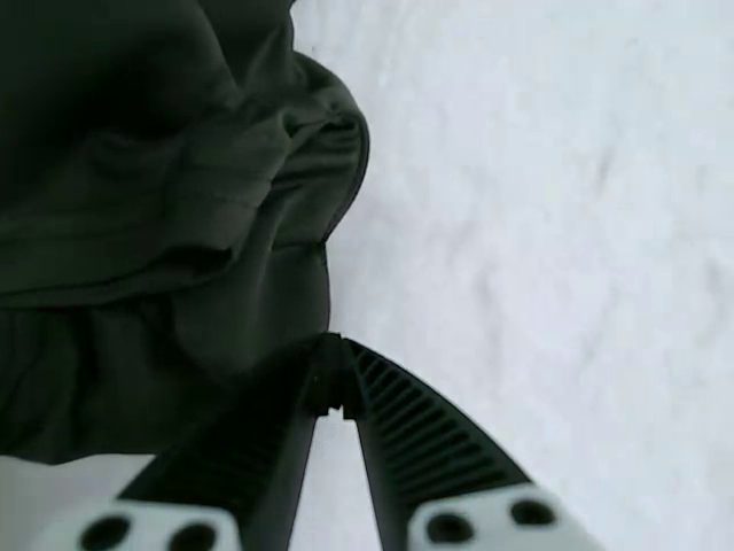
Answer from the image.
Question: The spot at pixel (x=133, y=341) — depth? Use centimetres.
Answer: 12.6

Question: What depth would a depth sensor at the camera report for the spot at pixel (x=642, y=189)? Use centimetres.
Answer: 13.5

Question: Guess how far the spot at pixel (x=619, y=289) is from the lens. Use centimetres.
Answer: 13.5

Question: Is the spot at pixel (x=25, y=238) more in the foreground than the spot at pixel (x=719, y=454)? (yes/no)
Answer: Yes.

